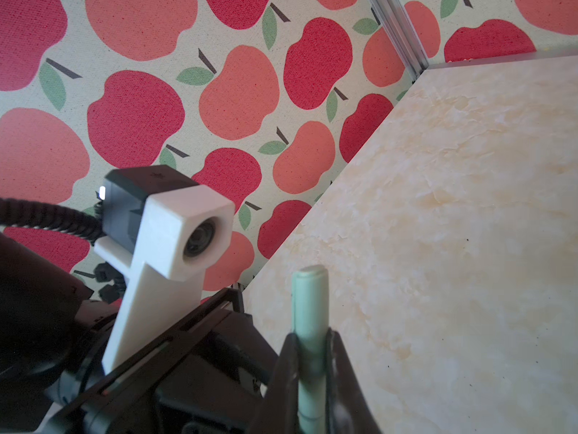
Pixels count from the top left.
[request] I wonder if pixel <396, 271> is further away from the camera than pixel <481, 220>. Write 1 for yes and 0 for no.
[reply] 1
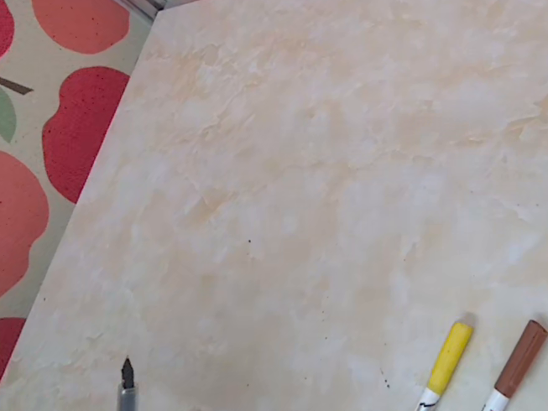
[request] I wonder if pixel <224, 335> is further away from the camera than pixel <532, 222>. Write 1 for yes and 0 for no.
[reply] 1
